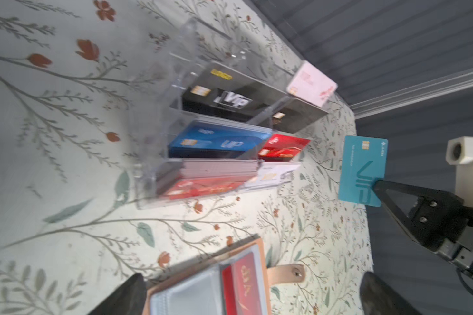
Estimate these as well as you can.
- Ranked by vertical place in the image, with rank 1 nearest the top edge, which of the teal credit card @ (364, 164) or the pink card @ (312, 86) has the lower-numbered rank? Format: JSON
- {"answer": "the pink card"}
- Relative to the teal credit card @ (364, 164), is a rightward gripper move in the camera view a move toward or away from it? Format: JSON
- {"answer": "toward"}
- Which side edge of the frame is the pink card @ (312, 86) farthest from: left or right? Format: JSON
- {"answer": "left"}
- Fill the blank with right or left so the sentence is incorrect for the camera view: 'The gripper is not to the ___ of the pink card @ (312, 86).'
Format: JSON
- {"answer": "left"}
